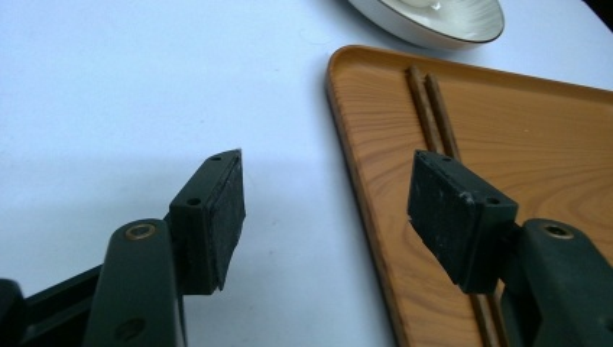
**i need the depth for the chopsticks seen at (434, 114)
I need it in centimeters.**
21.1 centimeters

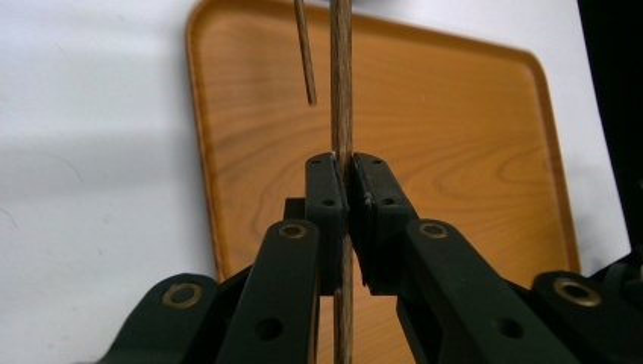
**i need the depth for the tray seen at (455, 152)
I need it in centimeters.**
27.5 centimeters

